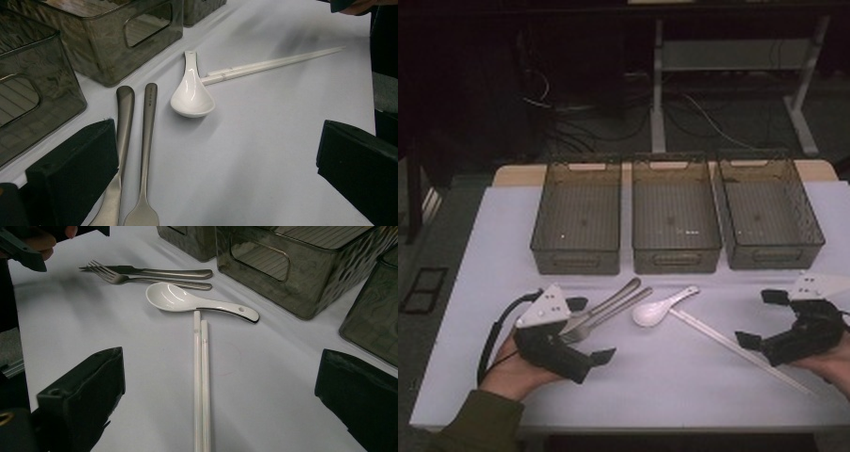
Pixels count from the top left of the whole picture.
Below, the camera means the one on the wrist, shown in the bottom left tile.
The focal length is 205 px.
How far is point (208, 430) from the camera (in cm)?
15.5
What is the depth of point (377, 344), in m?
0.168
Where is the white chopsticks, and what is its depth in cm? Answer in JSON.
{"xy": [202, 386], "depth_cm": 18.0}
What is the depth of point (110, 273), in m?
0.321
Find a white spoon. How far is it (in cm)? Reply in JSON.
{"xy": [188, 301], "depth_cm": 24.8}
